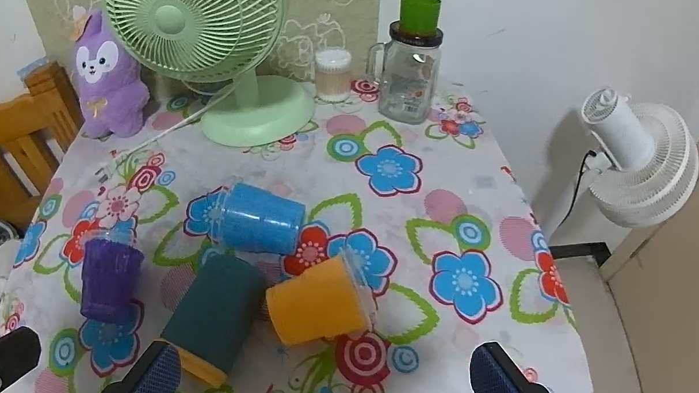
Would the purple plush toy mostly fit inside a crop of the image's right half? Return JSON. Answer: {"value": "no"}
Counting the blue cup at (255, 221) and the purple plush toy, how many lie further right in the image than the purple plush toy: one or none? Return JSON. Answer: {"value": "one"}
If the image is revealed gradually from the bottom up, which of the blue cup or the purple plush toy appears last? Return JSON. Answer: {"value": "the purple plush toy"}
